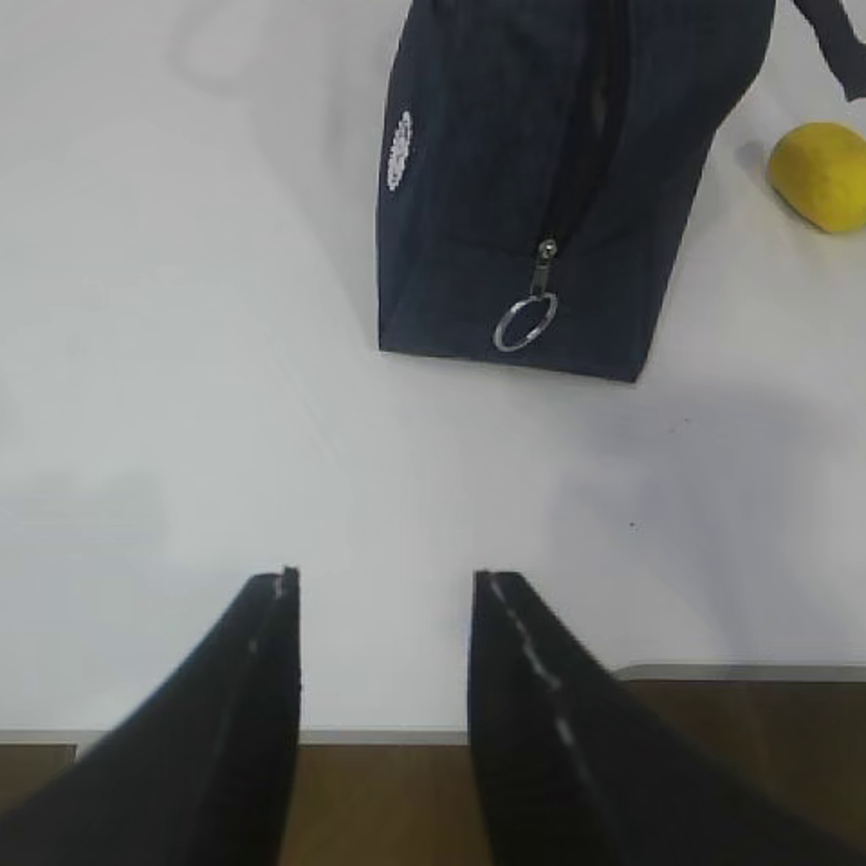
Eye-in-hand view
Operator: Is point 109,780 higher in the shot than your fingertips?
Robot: no
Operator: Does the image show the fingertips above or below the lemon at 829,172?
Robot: below
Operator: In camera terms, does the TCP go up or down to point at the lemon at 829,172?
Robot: up
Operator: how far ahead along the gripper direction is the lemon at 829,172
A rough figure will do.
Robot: 30 cm
